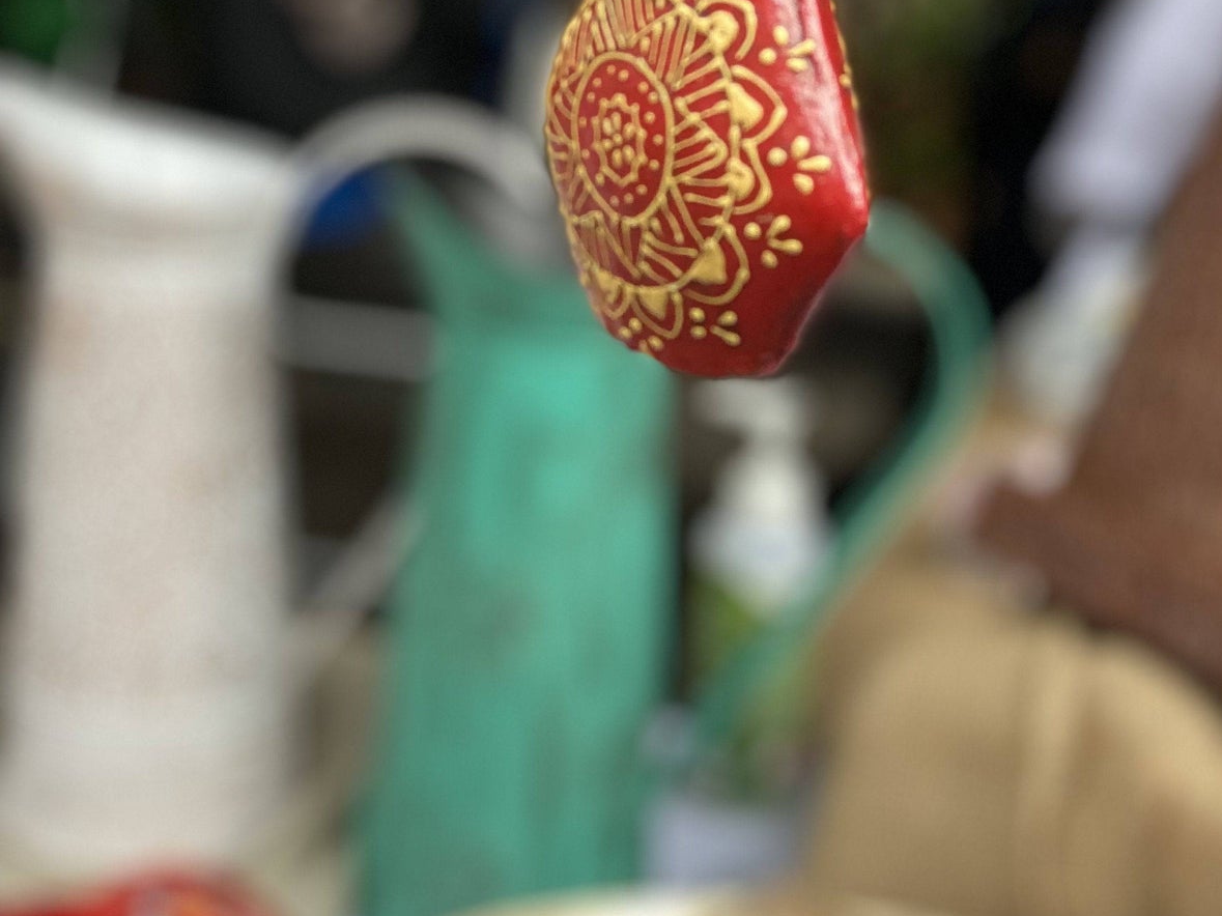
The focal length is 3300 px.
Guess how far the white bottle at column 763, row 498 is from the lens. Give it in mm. 1532 mm
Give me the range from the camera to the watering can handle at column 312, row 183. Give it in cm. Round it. 142 cm
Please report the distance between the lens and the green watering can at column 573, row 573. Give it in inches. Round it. 53 in
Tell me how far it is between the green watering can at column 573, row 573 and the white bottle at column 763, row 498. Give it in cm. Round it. 21 cm
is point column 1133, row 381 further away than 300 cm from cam no
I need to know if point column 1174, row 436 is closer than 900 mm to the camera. no
